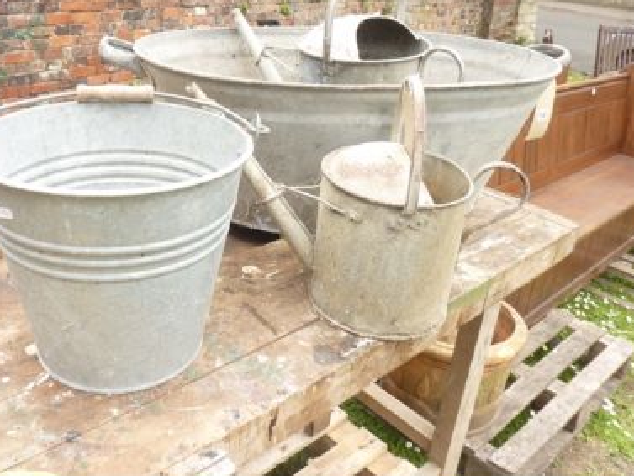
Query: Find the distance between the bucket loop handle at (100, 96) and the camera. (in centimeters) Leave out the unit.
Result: 96.4
